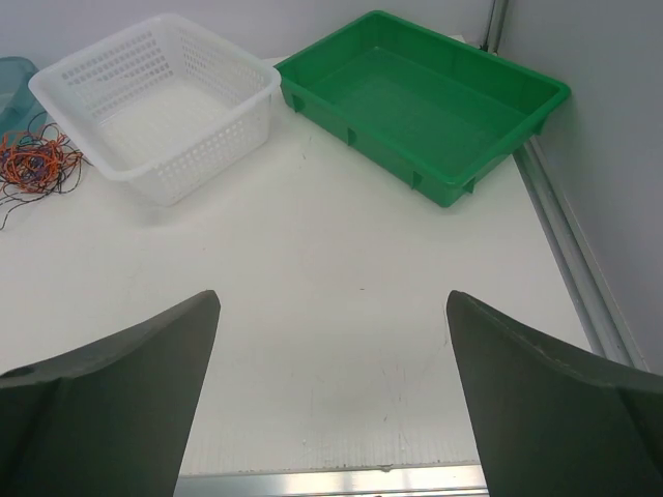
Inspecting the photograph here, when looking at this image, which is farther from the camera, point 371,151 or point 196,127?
point 196,127

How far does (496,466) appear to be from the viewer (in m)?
0.10

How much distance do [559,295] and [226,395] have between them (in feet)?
1.24

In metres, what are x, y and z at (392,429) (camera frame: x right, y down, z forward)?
(0.055, 0.172, 0.383)

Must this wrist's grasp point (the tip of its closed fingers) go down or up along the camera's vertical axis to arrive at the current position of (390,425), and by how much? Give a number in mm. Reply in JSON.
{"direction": "down", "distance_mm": 151}

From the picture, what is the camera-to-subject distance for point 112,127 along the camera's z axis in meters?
0.70

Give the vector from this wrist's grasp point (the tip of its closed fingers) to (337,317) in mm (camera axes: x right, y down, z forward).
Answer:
(5, 59, 307)

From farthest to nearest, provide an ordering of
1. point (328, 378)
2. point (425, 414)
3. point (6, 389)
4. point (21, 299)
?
point (21, 299) > point (328, 378) > point (425, 414) > point (6, 389)

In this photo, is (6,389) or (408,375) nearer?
(6,389)

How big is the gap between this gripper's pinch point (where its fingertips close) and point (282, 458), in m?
0.30

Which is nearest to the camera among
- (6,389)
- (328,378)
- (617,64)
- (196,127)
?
(6,389)

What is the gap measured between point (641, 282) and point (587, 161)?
0.572 ft

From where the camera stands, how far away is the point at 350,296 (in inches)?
18.48

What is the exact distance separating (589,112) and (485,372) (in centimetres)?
53.3

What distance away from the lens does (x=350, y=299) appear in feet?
1.53

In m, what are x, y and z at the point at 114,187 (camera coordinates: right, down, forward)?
(-0.342, -0.095, 0.625)

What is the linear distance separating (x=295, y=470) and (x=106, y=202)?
1.558 ft

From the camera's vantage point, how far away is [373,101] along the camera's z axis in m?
0.67

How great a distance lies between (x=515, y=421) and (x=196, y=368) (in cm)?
9.2

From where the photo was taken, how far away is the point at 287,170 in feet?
2.00

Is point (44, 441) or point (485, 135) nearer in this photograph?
point (44, 441)

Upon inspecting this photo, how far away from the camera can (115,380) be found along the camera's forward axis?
8.0 cm

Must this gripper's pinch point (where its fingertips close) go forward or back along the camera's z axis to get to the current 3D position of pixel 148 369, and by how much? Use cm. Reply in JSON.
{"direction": "back", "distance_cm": 5.5}

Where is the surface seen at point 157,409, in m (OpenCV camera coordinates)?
(-0.044, 0.040, 0.099)

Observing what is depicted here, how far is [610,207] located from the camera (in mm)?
478

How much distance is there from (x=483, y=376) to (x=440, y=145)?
523 millimetres

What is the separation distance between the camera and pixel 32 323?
492mm
